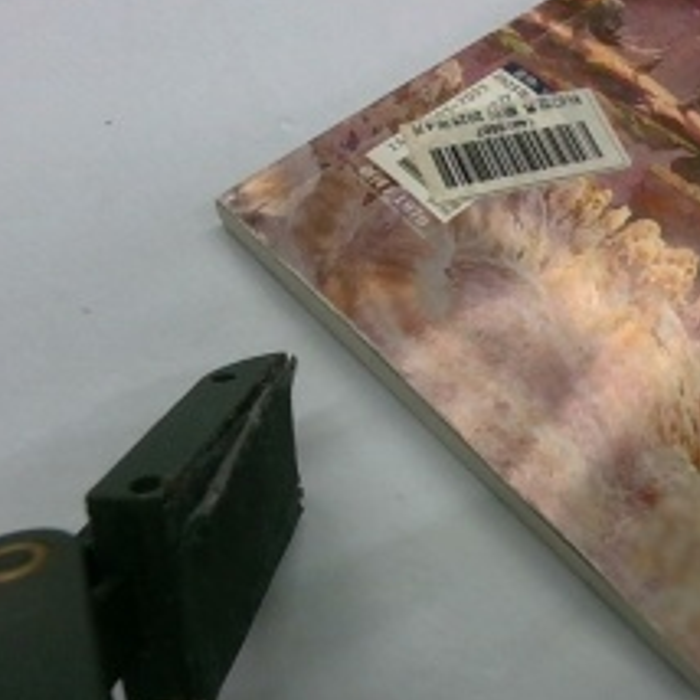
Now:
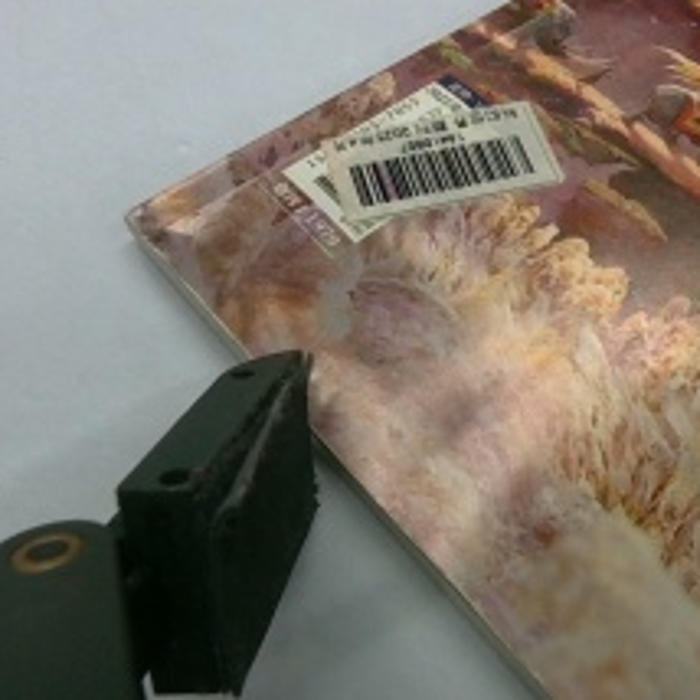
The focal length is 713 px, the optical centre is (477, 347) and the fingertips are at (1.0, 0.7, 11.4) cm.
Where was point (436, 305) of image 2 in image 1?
[527, 283]
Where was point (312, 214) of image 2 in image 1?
[400, 195]
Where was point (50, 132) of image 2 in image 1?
[158, 101]
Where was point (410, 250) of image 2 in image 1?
[497, 230]
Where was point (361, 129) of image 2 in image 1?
[436, 113]
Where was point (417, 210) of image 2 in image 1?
[499, 192]
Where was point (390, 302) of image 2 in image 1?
[485, 279]
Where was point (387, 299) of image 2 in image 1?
[481, 276]
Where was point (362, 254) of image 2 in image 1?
[452, 233]
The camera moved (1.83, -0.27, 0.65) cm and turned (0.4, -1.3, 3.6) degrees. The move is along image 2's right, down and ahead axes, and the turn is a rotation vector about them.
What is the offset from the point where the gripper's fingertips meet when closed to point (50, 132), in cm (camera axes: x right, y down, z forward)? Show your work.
Match in image 1: (158, 101)
Lens distortion: small
With the camera's turn undone = (158, 101) rotated by (-0.4, 1.3, -3.6) degrees = (164, 129)
Shift in x = 164 − 50 = 114 px
Pixels from centre = 164 − 477 = -313 px
Depth = (focal length × move right − pixels from centre × move ahead) ÷ shift = (713 × 1.83 − (-313) × 0.65) ÷ 114 = (1304.79 − (-203.45)) ÷ 114 = 1508.24 ÷ 114 = 13.2 cm
Right of the camera = (x − centre x) × depth ÷ focal length = (50 − 477) × 13.2 ÷ 713 = -7.9 cm
Down from the camera = (y − centre y) × depth ÷ focal length = (132 − 347) × 13.2 ÷ 713 = -4.0 cm
Offset = (right, down, depth) − fingertips = (-7.9, -4.0, 13.2) − (1.0, 0.7, 11.4) = (-8.9, -4.7, 1.8) cm
Between the fingers? no
